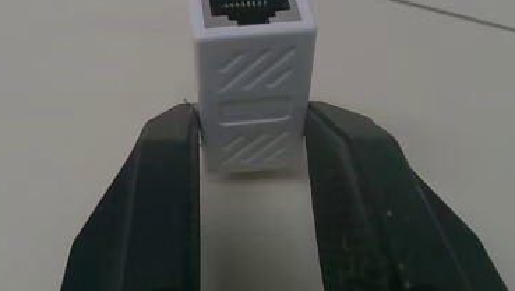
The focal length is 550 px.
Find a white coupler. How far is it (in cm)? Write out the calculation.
Location: (250, 73)
Endpoints: (197, 78), (311, 71)
Size in the image = √((311 - 197)² + (78 - 71)²) = 114 px
Real size ≈ 1.9 cm
Depth = focal length × real size / size in the image = 550 × 1.9 / 114 = 9.2 cm
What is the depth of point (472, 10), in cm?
15.4
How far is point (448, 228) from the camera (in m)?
0.064
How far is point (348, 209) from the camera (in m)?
0.072
